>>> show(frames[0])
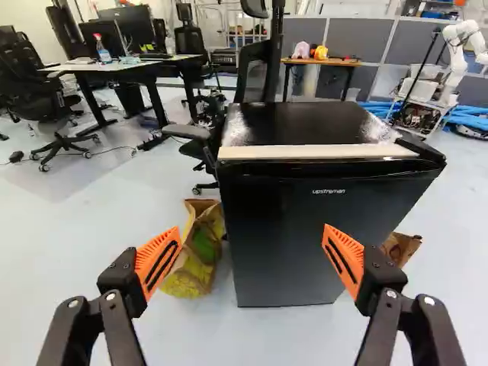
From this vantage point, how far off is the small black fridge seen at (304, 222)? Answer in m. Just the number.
0.45
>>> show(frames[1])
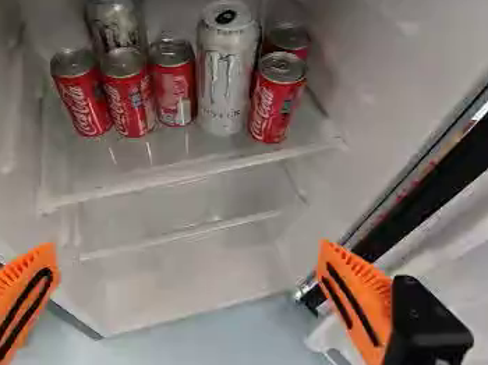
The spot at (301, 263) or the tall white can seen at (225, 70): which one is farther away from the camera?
spot at (301, 263)
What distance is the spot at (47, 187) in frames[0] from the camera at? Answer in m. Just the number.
1.54
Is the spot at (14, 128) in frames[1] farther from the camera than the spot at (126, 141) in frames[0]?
no
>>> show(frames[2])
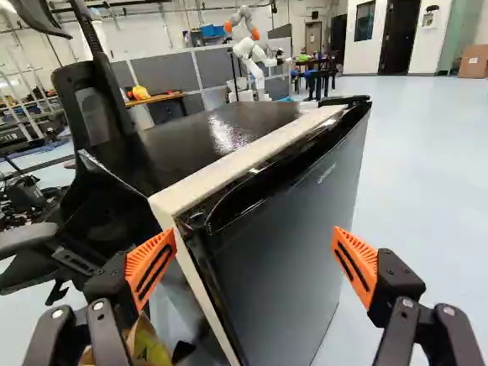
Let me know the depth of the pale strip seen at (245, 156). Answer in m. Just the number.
0.25
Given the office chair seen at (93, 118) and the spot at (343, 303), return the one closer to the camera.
office chair seen at (93, 118)
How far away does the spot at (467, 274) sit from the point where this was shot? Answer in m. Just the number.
0.80
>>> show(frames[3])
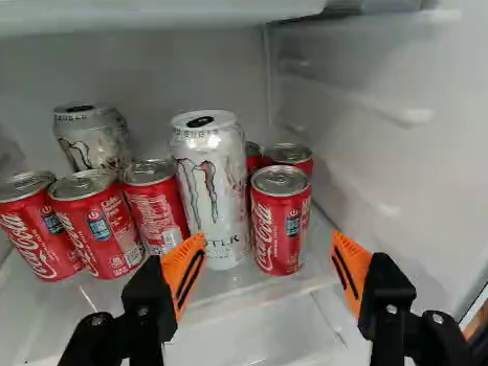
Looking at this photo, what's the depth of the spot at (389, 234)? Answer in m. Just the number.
0.22
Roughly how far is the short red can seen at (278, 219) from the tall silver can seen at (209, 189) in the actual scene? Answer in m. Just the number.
0.07
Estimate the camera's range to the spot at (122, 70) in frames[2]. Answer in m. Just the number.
2.61
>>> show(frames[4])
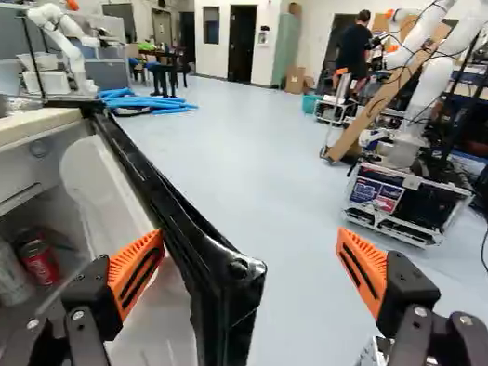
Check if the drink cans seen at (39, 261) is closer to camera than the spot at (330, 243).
yes
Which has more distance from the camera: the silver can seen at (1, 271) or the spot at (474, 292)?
spot at (474, 292)
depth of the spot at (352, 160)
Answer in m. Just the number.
2.36
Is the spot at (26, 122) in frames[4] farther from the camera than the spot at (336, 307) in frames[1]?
yes
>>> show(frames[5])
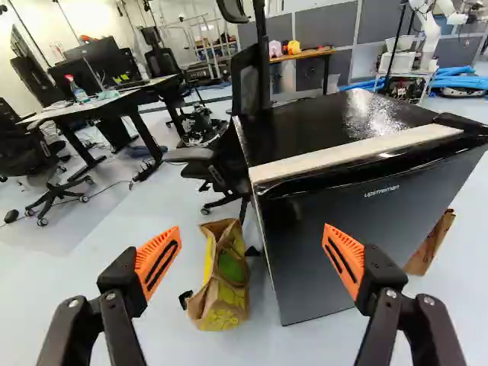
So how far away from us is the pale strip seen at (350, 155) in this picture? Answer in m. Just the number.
0.33
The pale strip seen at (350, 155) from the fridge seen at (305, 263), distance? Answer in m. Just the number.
0.29
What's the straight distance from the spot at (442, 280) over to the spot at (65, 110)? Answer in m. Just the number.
2.70
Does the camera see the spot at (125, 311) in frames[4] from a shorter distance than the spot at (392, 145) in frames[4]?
yes
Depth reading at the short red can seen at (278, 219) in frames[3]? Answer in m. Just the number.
0.22
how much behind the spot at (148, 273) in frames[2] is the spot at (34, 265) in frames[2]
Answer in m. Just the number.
0.45
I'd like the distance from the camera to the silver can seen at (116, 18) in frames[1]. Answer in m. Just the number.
0.35
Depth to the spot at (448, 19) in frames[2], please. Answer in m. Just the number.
4.38
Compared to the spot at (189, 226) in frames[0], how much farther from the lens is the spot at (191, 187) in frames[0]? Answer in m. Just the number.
0.63
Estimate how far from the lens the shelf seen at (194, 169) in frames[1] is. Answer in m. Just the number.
0.41
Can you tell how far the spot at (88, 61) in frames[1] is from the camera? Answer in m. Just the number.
0.36
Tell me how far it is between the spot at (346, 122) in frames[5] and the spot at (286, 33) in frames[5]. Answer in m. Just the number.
2.97
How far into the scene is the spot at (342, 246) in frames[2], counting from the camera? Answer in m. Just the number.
0.15
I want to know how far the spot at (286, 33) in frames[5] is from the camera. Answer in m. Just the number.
2.54
